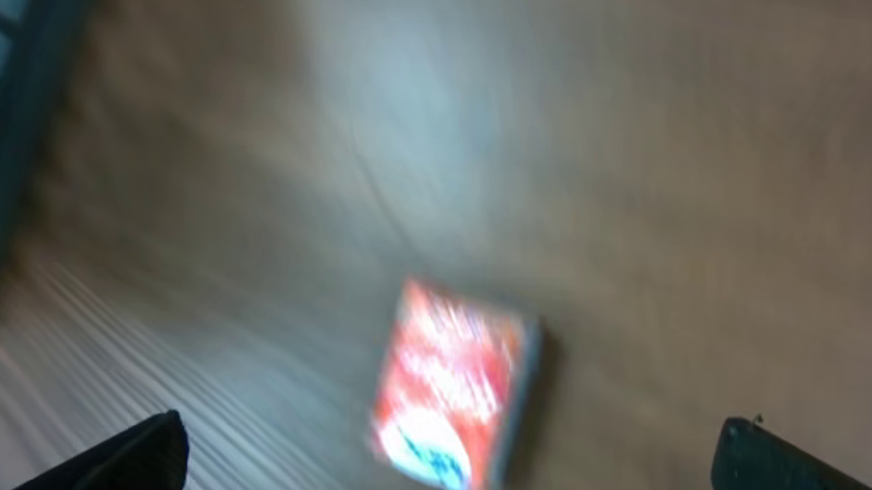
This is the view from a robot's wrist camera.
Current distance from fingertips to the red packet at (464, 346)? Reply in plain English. Straight-line range from the fingertips to the red packet: 12.2 cm.
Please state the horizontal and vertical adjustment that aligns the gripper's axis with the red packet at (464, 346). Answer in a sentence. The sideways and vertical offset from the gripper's axis to the red packet at (464, 346) is 0.5 cm to the right and 5.7 cm down.
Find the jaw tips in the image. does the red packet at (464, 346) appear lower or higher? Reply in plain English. The red packet at (464, 346) is higher in the image.
